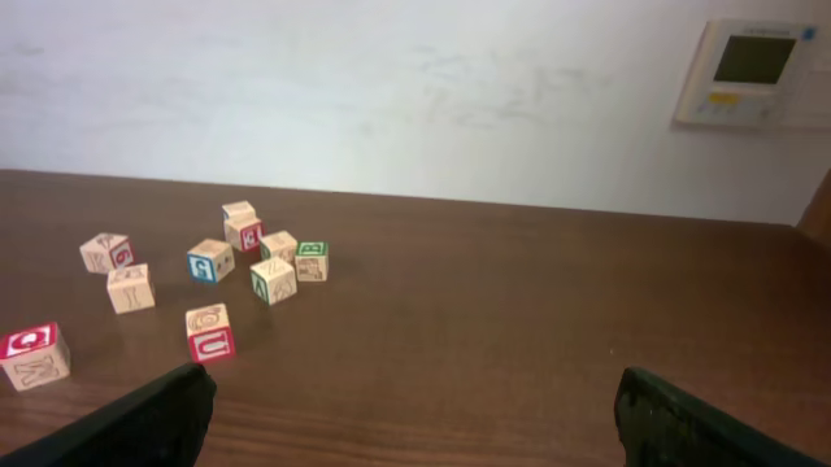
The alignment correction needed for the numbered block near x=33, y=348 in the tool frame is 0.27 m to the left and 0.13 m down.
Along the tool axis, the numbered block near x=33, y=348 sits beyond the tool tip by 0.16 m.
